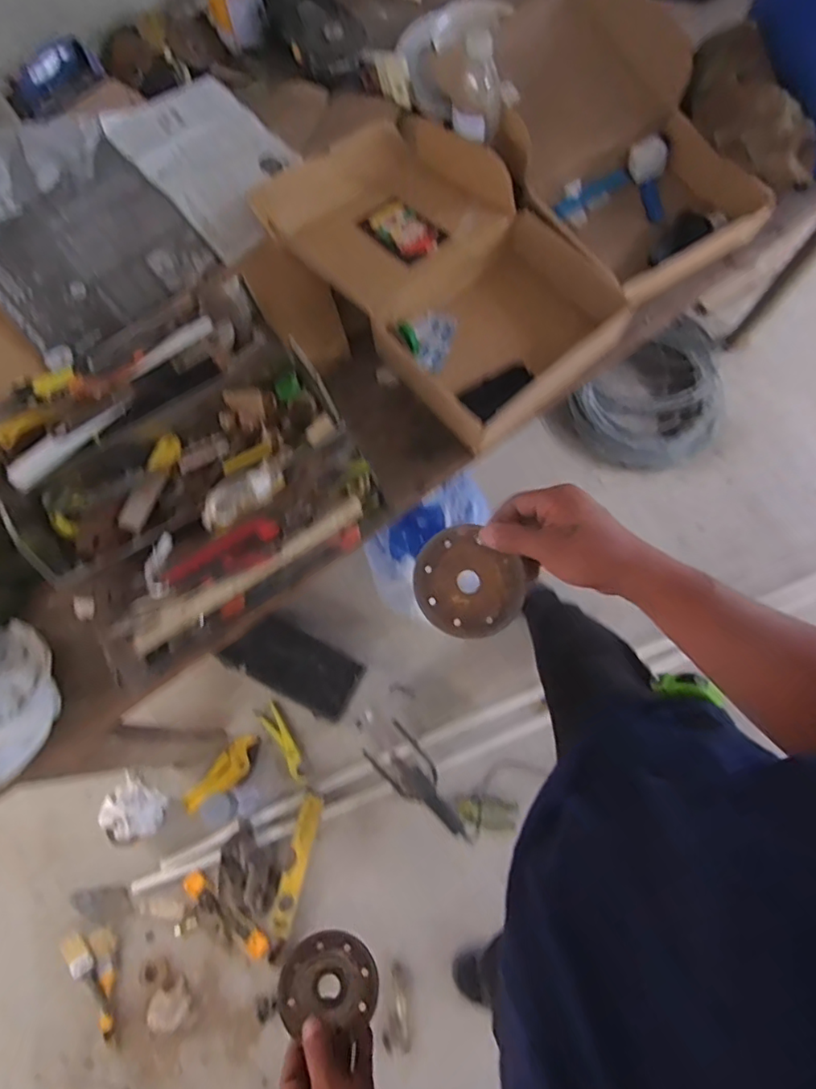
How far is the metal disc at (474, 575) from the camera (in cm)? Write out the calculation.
Edges: (421, 551), (519, 615)
Physical span parallel to the image plane ≈ 10.5 cm
Span in pixels = √((519 − 421)² + (615 − 551)²) = 117 px
Focal length ≈ 570 px
Depth = focal length × physical span ÷ span in pixels = 570 × 10.5 ÷ 117 = 51.2 cm
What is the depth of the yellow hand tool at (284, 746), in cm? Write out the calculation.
Edges: (266, 706), (305, 776)
Physical span parallel to the image plane ≈ 20.1 cm
Span in pixels = √((305 − 266)² + (776 − 706)²) = 80 px
Depth = focal length × physical span ÷ span in pixels = 570 × 20.1 ÷ 80 = 143.2 cm
